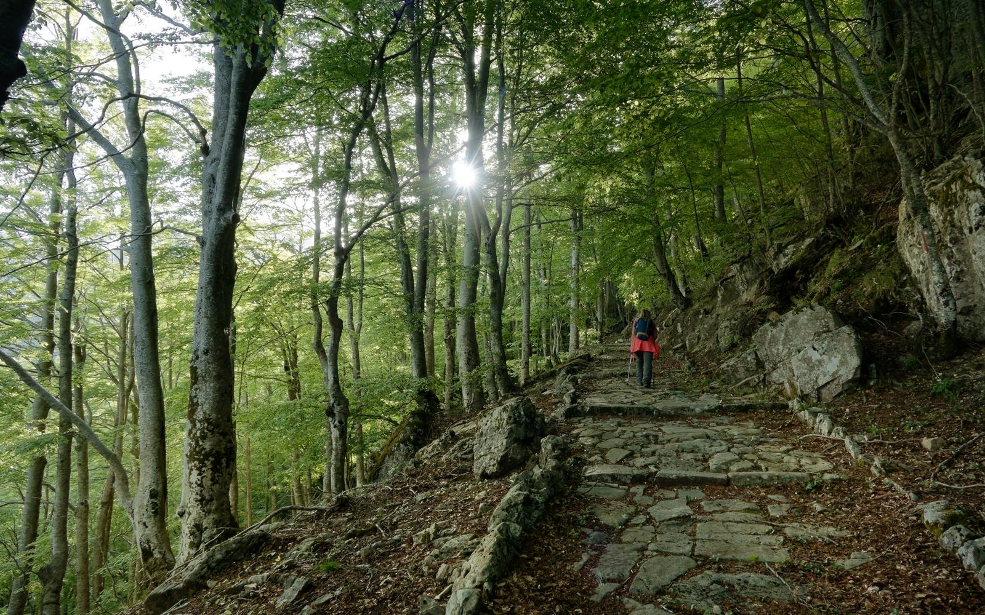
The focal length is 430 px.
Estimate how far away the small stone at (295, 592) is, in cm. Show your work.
Edge pixels: (276, 609), (308, 577)
Physical size ≈ 38.6 cm
Size in the image = sqrt((308 - 276)^2 + (609 - 577)^2) = 45 px
Depth = focal length * physical size / size in the image = 430 * 38.6 / 45 = 368.8 cm
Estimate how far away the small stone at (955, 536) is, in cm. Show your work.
Edge pixels: (942, 547), (968, 528)
Physical size ≈ 22.4 cm
Size in the image = sqrt((968 - 942)^2 + (547 - 528)^2) = 32 px
Depth = focal length * physical size / size in the image = 430 * 22.4 / 32 = 301.0 cm
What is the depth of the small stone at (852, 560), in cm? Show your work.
Edge pixels: (837, 567), (870, 553)
Physical size ≈ 25.6 cm
Size in the image = sqrt((870 - 837)^2 + (567 - 553)^2) = 36 px
Depth = focal length * physical size / size in the image = 430 * 25.6 / 36 = 305.8 cm
